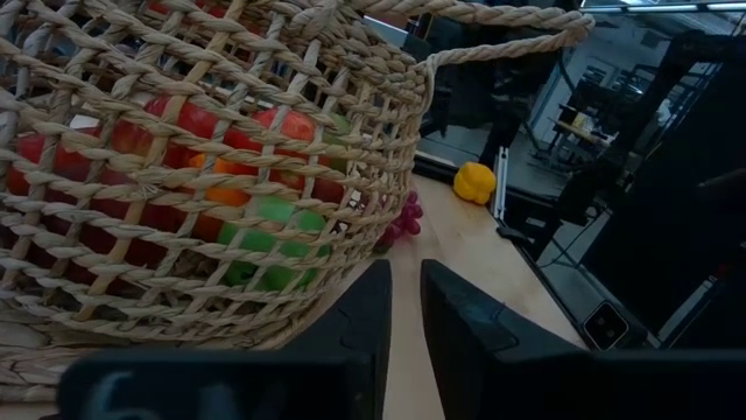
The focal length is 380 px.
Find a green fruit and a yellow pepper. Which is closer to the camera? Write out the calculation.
Green fruit: pixel (275, 209), depth ≈ 21.2 cm
Yellow pepper: pixel (474, 182), depth ≈ 71.5 cm
Comparison: 21.2 < 71.5
Answer: green fruit
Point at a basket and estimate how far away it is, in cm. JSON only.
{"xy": [208, 116], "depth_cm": 18.8}
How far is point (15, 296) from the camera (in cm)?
18.9
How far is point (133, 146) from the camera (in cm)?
18.2
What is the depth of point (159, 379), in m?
0.034
